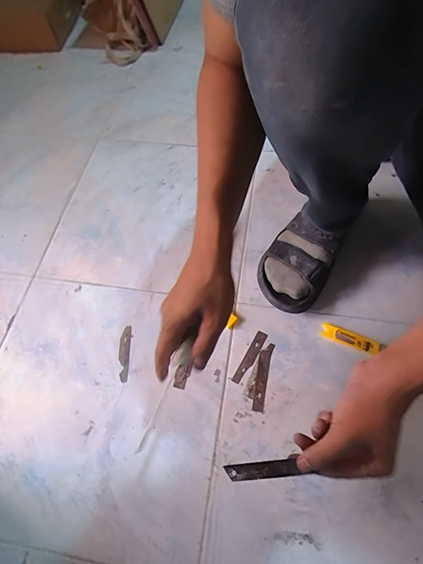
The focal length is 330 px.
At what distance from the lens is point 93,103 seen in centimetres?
86.0

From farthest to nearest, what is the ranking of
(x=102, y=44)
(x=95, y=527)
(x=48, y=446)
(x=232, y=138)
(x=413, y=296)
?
(x=102, y=44)
(x=413, y=296)
(x=48, y=446)
(x=95, y=527)
(x=232, y=138)

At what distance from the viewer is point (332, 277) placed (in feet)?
1.966

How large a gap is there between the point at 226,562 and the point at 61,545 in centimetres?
21.8

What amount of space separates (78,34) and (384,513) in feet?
4.506

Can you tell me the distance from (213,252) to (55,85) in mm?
836

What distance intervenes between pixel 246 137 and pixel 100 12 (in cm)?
94.2

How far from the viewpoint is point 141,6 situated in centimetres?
92.9

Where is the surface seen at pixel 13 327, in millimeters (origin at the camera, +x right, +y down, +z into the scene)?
(-351, 81, 587)

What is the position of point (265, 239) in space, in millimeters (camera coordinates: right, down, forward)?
(106, -84, 654)

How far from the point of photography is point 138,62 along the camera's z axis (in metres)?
0.931

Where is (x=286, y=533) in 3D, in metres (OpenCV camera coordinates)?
(0.098, 0.330, 0.436)

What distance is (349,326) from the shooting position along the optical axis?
55.9cm

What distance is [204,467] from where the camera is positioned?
0.477m

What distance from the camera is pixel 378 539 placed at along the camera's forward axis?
42.6cm

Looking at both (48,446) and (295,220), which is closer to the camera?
(48,446)

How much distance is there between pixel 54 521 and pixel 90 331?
0.897ft

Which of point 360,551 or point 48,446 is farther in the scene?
point 48,446

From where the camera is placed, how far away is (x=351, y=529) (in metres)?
0.434

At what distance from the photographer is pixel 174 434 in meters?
0.498

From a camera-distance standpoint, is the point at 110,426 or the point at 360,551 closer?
the point at 360,551

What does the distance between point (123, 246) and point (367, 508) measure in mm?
579

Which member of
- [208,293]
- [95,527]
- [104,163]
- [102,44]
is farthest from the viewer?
[102,44]
